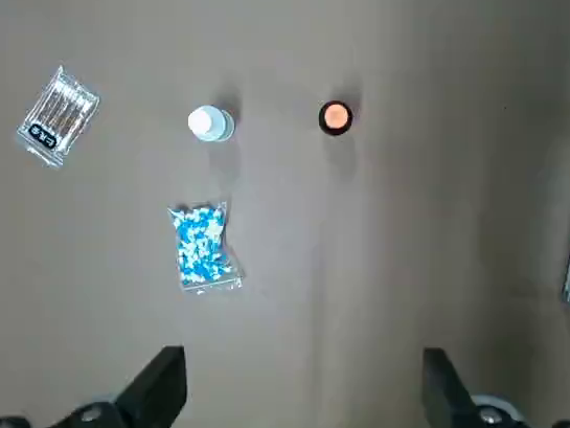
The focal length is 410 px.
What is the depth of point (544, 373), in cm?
67.0
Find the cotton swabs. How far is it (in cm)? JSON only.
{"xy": [55, 113], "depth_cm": 58.8}
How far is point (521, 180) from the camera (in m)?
0.613
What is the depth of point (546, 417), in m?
0.685
